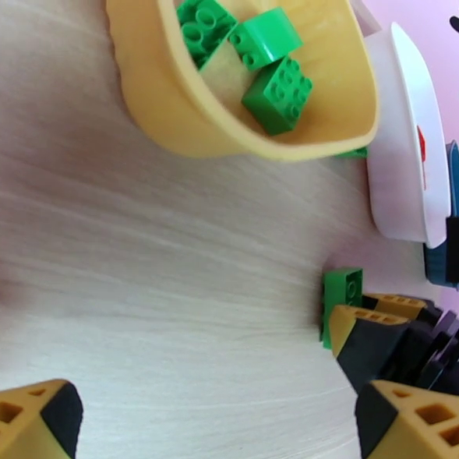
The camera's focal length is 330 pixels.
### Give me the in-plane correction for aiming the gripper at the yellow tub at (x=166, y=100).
0.8 inches left and 3.1 inches up should do it.

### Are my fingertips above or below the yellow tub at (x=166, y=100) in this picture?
The fingertips appear below the yellow tub at (x=166, y=100) in the picture.

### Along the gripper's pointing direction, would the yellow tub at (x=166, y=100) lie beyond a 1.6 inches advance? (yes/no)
yes

